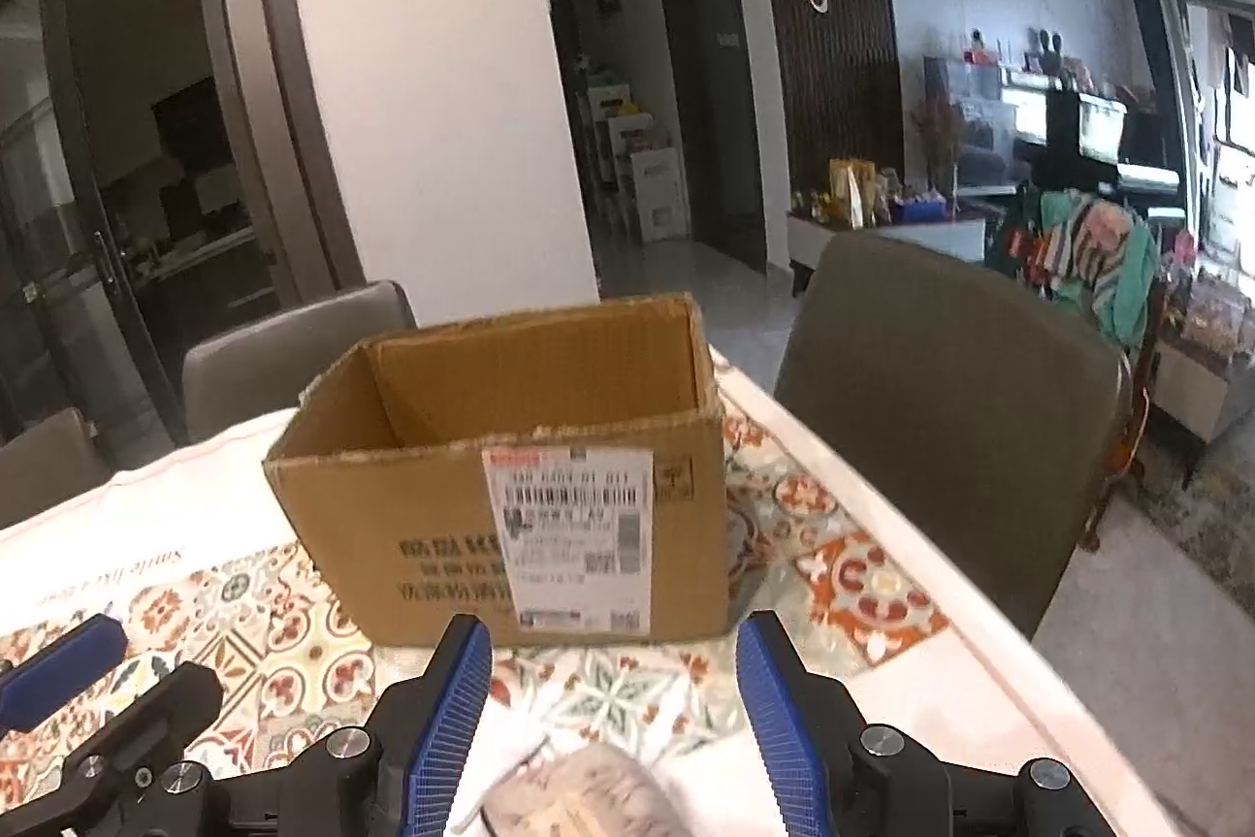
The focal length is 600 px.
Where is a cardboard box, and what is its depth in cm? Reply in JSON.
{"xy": [525, 472], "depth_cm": 25.6}
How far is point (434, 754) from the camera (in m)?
0.080
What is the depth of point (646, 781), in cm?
23.9
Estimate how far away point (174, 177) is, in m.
2.543
